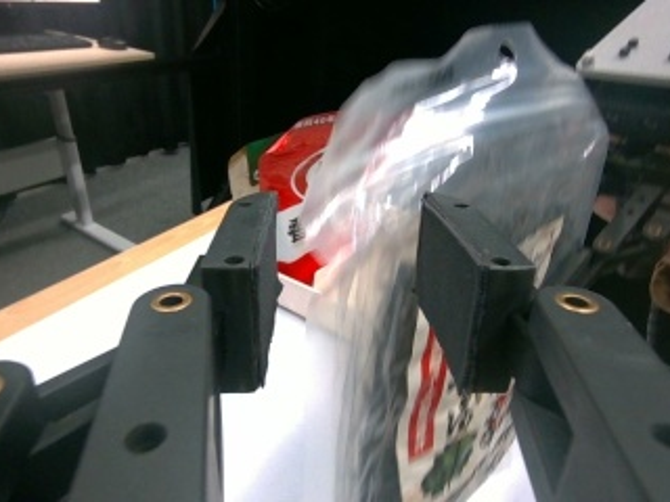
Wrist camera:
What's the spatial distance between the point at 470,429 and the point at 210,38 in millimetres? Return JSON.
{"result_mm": 1460}
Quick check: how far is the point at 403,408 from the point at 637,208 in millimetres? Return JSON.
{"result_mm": 159}
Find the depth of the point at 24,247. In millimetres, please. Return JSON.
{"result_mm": 1715}
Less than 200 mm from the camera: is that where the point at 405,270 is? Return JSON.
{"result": true}
